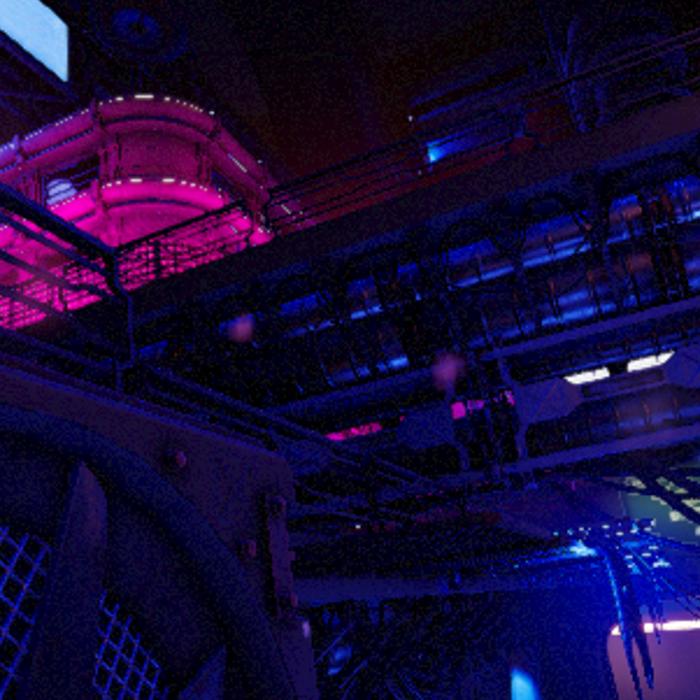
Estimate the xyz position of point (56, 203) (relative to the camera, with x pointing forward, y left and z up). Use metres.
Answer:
(34.71, 13.89, 6.94)

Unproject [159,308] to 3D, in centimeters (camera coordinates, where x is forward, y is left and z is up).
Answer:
(1536, 399, 88)

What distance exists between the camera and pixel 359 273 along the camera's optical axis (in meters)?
15.4

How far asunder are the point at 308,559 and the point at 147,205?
29875mm

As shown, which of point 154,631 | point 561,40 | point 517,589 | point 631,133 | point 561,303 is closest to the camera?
point 154,631

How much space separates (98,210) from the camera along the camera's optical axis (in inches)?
1325

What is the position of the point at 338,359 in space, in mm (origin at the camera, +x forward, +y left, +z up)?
(15914, 278, -188)

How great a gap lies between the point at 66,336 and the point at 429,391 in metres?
7.98

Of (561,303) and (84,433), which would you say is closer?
(84,433)

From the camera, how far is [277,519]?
3.99m

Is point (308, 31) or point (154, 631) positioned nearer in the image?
point (154, 631)

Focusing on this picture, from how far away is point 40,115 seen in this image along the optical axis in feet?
131

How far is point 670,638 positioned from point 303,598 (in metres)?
72.9

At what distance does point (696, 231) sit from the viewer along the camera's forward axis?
13.7 meters

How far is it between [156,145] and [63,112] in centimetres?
769

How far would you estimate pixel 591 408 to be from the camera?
13864 mm

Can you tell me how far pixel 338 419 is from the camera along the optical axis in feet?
51.6

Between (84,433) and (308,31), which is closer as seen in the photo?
(84,433)

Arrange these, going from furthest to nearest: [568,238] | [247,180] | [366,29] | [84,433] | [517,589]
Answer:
[366,29]
[247,180]
[517,589]
[568,238]
[84,433]

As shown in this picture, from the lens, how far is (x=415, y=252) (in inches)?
557

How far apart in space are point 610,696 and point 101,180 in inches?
1624

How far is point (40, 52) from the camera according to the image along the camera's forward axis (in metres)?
36.6

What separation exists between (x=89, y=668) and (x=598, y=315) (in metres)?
13.3
